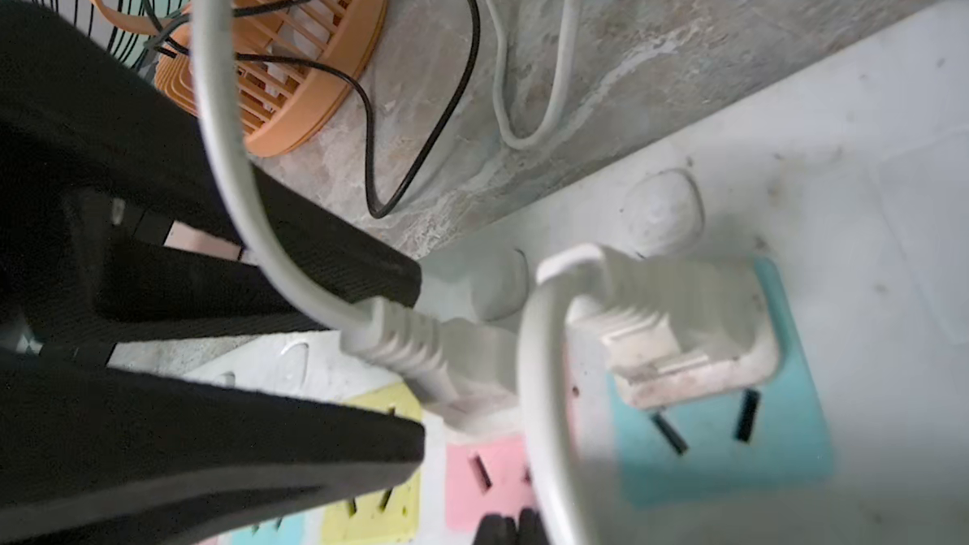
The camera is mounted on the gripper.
**How far to the left or right of where the gripper is pointing is the orange fan at column 296, row 15 (millimeters)?**
112 millimetres to the left

**How much do the fingers need to go left or right to get in line with the pink socket at column 483, row 486 (millimeters)?**
5 millimetres to the left

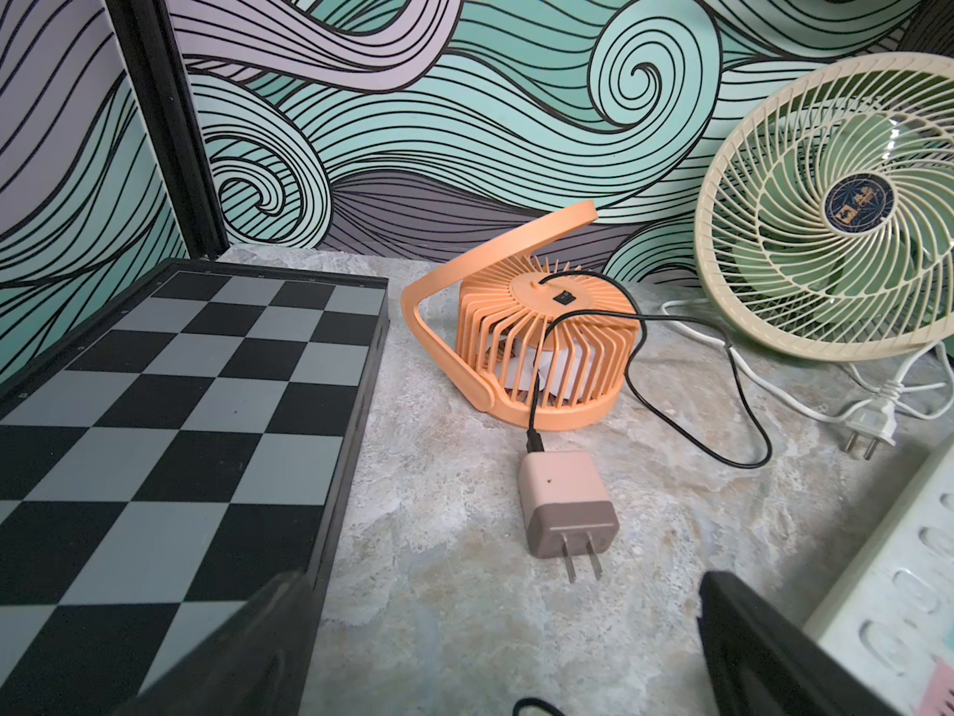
**How far to the left or right of where the gripper is pointing is the brown adapter at column 564, row 515 (millimeters)?**
28 millimetres to the right

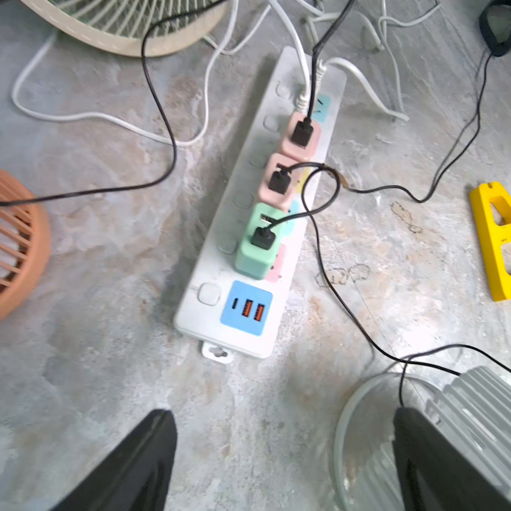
**How far to the left or right of where the gripper is pointing is the green adapter at column 257, row 248 (millimeters)?**
18 millimetres to the left

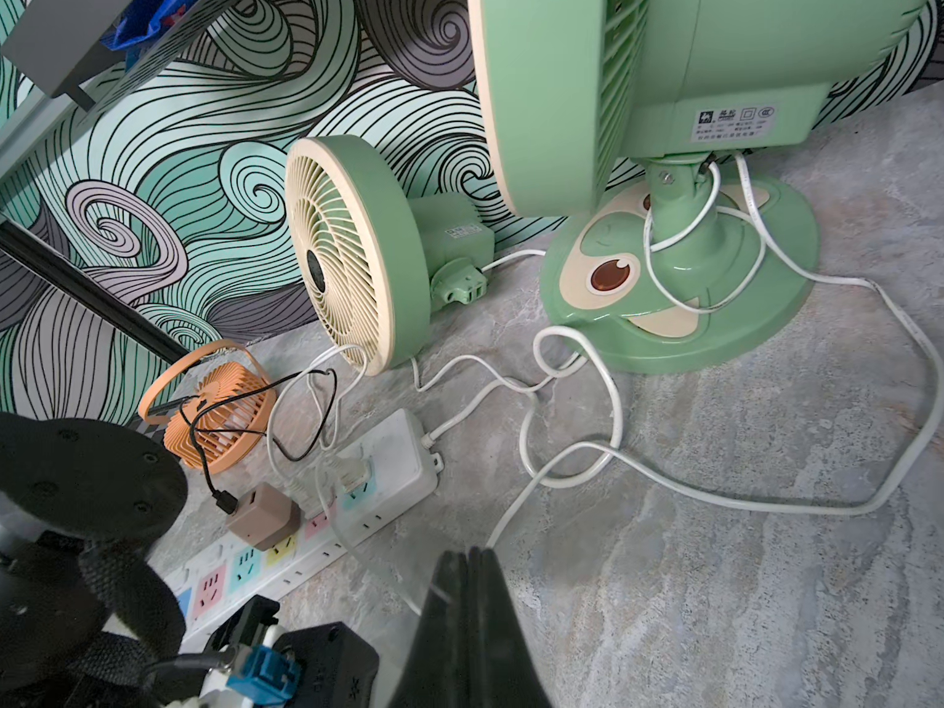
**How far to the left or right of where the gripper is pointing is the white power strip at column 300, row 548 (millimeters)?**
139 millimetres to the left

